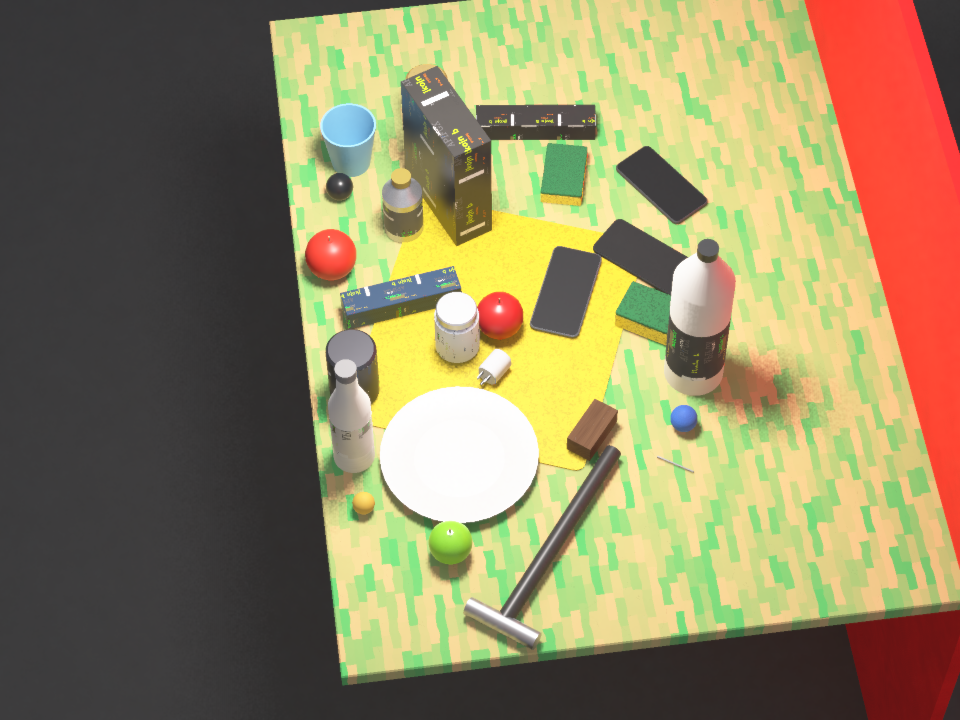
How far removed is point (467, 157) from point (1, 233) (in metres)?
1.484

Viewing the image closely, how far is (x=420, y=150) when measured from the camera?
3.640 m

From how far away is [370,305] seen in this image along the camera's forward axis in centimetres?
358.1

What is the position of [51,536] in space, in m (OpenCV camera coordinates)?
(-0.770, 0.317, 4.314)

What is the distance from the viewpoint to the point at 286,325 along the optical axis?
456.1 cm

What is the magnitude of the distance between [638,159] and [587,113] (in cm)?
10.9

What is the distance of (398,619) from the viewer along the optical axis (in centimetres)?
334.0

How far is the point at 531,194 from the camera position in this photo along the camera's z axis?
374.4cm

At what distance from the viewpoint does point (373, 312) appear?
358.5cm

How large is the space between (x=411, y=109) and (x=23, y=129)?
4.870 feet

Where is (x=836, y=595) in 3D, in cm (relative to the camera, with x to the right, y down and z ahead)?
(49.8, 32.9, 335.4)

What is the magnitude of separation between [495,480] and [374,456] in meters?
0.181

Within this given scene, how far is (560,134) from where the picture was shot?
379.0 centimetres

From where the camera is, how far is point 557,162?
374.3 centimetres

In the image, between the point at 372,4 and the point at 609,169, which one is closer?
the point at 609,169

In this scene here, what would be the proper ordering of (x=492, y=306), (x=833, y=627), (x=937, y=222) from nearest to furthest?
(x=937, y=222) < (x=492, y=306) < (x=833, y=627)

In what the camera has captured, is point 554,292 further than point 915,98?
Yes
